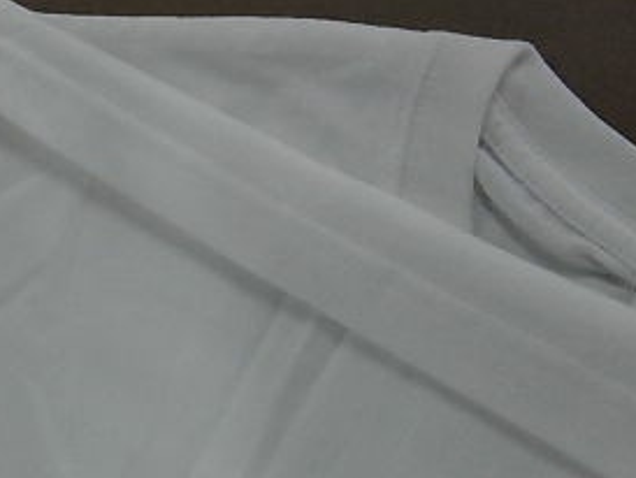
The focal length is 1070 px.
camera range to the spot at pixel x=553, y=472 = 30.2 centimeters
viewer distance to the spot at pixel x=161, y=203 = 32.1 centimeters
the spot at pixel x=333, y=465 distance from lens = 31.0 centimeters
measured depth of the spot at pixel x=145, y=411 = 31.7 centimeters
